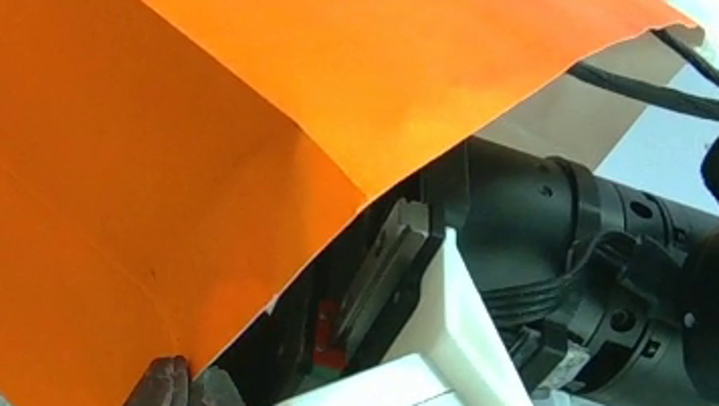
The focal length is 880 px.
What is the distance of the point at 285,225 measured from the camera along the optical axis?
126mm

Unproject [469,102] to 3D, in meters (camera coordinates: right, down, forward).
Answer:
(0.016, -0.015, 0.143)

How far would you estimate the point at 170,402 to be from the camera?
114 millimetres

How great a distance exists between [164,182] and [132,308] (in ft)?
0.088

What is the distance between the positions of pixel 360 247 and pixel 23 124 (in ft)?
0.297

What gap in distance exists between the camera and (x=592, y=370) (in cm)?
22.7

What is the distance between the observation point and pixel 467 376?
0.527 feet

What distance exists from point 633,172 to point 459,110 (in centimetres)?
72.3

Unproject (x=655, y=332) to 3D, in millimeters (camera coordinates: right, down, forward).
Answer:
(69, 31, 220)

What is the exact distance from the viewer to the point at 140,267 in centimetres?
14.4

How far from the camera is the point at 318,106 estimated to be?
0.125 m

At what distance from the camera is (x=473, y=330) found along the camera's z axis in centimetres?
16.8

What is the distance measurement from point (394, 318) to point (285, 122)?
0.077m

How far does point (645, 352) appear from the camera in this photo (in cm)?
22.2

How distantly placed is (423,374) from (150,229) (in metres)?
0.057

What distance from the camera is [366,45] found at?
0.472 ft

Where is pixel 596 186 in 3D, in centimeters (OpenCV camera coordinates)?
(5.7, -0.3, 23.1)
